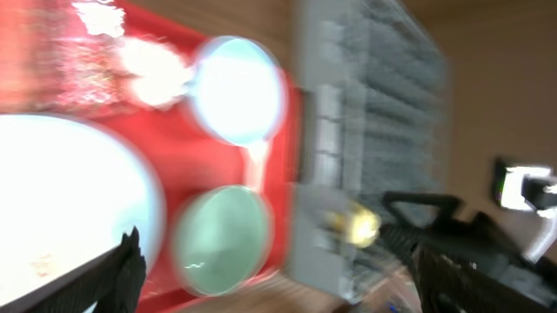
### Robot, how far are your fingertips from the green bowl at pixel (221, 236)? Give it in m. Leave out the unit.
0.273

